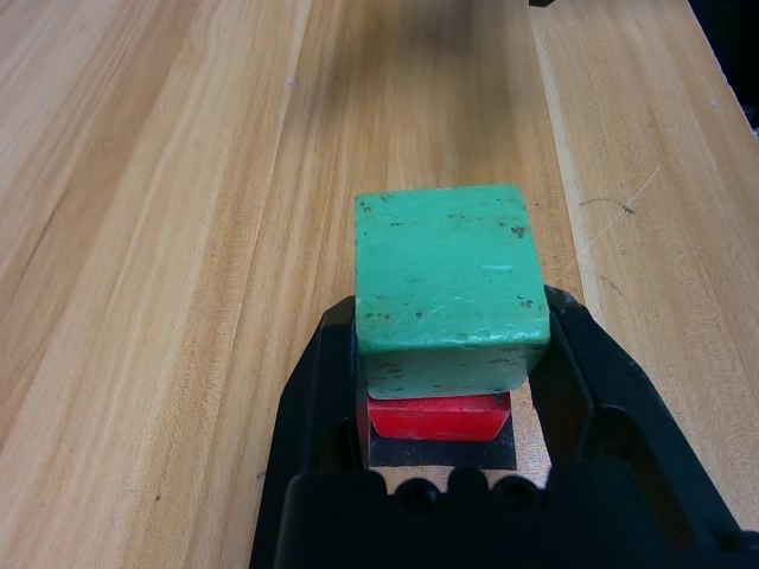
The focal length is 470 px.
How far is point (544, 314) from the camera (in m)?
0.093
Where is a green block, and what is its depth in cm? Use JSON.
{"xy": [452, 308], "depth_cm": 9.4}
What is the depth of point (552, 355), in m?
0.094
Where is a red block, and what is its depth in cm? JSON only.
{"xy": [476, 417], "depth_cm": 13.2}
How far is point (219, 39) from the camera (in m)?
0.293
